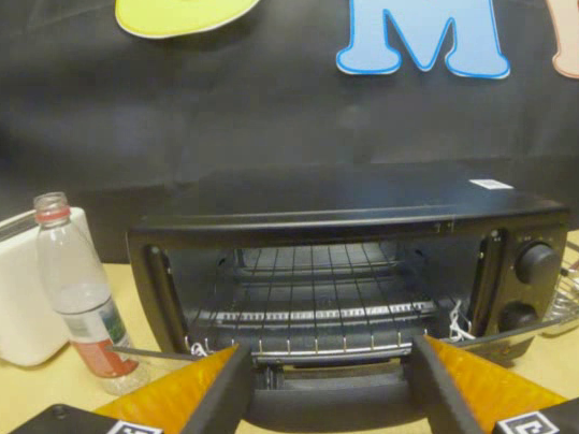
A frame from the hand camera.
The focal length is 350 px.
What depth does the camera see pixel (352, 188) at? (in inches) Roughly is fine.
12 inches
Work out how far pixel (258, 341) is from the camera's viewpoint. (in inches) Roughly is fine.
13 inches
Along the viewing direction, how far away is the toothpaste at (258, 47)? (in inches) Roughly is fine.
not visible
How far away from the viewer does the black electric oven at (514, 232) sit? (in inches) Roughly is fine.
8 inches
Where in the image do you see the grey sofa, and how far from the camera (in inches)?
not in view
